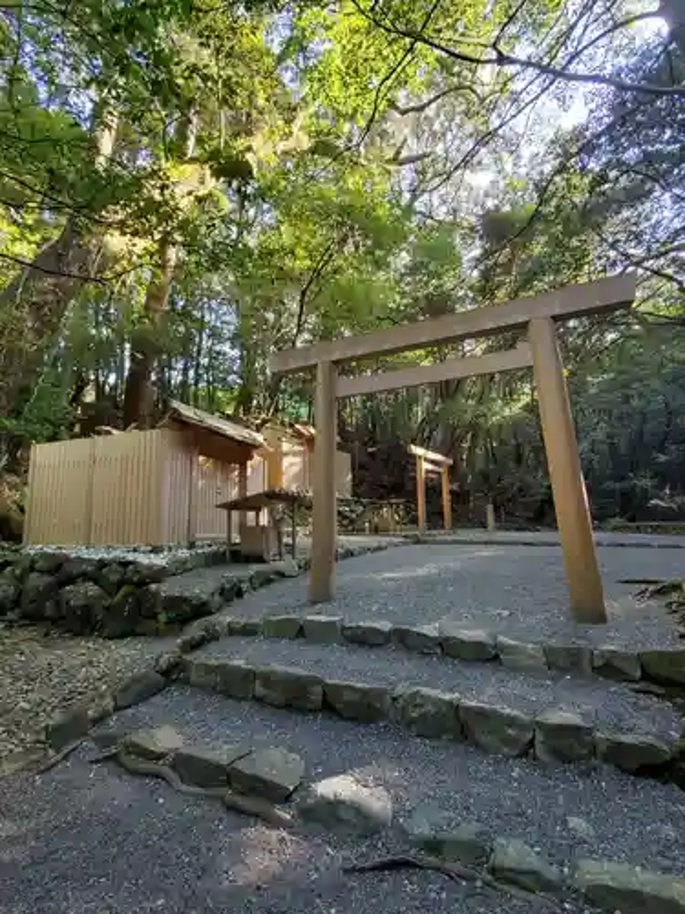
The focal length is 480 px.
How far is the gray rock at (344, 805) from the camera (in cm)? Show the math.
Edge pixels: (301, 792), (392, 818)
Physical span ≈ 39.3 cm
Span in the image = √((392 - 301)² + (818 - 792)²) = 95 px
Distance from the camera = focal length · physical span / span in the image = 480 · 39.3 / 95 = 198.6 cm
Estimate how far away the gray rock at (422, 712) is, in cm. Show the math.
Edge pixels: (392, 712), (458, 712)
Physical span ≈ 34.5 cm
Span in the image = 458 - 392 = 66 px
Distance from the camera = focal length · physical span / span in the image = 480 · 34.5 / 66 = 250.9 cm
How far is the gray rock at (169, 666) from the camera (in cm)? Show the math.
Edge pixels: (154, 663), (183, 663)
Physical span ≈ 20.5 cm
Span in the image = 183 - 154 = 29 px
Distance from the camera = focal length · physical span / span in the image = 480 · 20.5 / 29 = 339.3 cm
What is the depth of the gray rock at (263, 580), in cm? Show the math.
Edge pixels: (250, 582), (275, 573)
Physical span ≈ 30.8 cm
Span in the image = √((275 - 250)² + (582 - 573)²) = 27 px
Distance from the camera = focal length · physical span / span in the image = 480 · 30.8 / 27 = 547.6 cm
